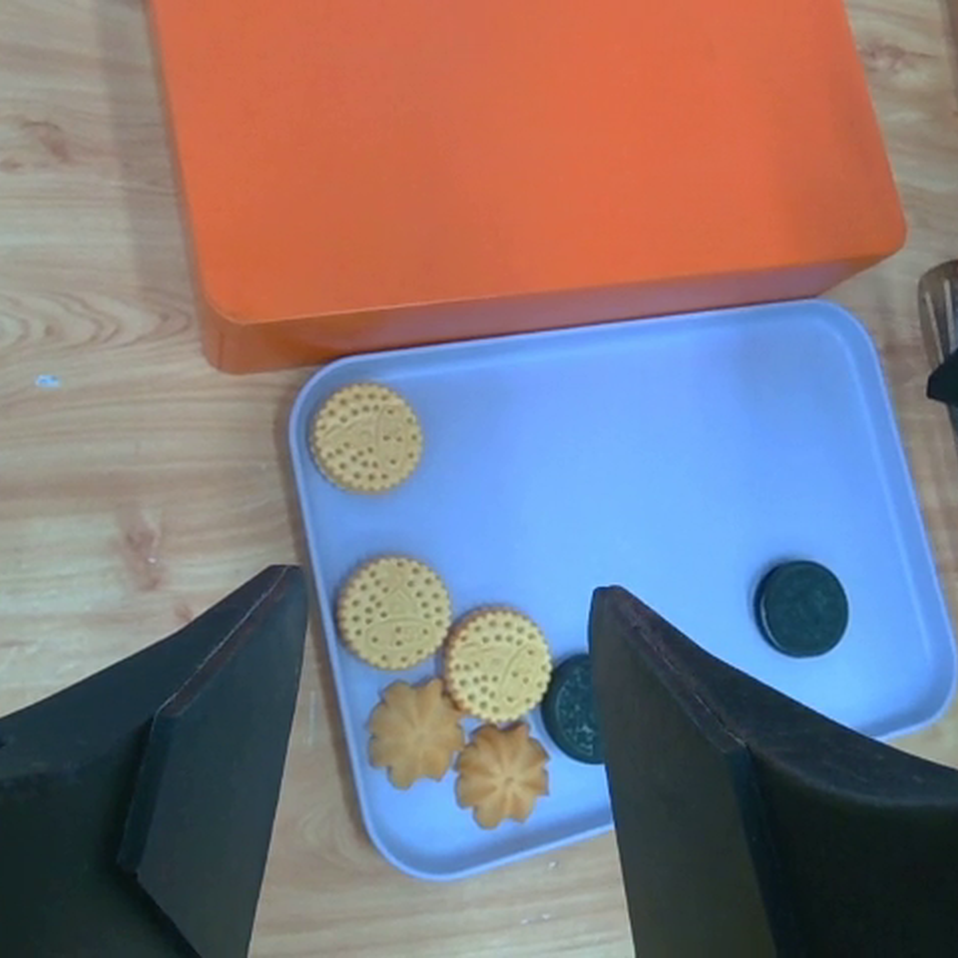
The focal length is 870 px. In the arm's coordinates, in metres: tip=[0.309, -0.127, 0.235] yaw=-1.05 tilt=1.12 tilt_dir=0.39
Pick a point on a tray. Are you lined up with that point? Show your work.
Tray: pixel (665, 454)
Where the gripper would land if lowered straight down: (311, 646)
Gap right in the picture ~ 0.165 m
Gap up in the picture ~ 0.097 m
Picture right, in the arm's axes = (cos(yaw), sin(yaw)) = (cos(-1.05), sin(-1.05)) = (0.498, -0.867)
Picture up, in the arm's axes = (-sin(yaw), cos(yaw)) = (0.867, 0.498)
Move = gap right * picture right + gap up * picture up = 0.165 * (0.498, -0.867) + 0.097 * (0.867, 0.498) = (0.166, -0.095) m
Goal = tip + move = (0.309, -0.127) + (0.166, -0.095) = (0.475, -0.222) m
Length of the move = sqrt(0.166**2 + (-0.095)**2) = 0.191 m
Lined up (within 0.02 m)? 0.191 >= 0.02, so no
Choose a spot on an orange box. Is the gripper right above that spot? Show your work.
Orange box: pixel (478, 168)
Where the gripper would land if lowered straight down: (311, 646)
Gap right in the picture ~ 0.048 m
Gap up in the picture ~ 0.184 m
Picture right, in the arm's axes = (cos(yaw), sin(yaw)) = (cos(-1.05), sin(-1.05)) = (0.498, -0.867)
Picture up, in the arm's axes = (-sin(yaw), cos(yaw)) = (0.867, 0.498)
Move = gap right * picture right + gap up * picture up = 0.048 * (0.498, -0.867) + 0.184 * (0.867, 0.498) = (0.183, 0.050) m
Goal = tip + move = (0.309, -0.127) + (0.183, 0.050) = (0.492, -0.077) m
Length of the move = sqrt(0.183**2 + 0.050**2) = 0.190 m
Lined up (within 0.02 m)? 0.190 >= 0.02, so no
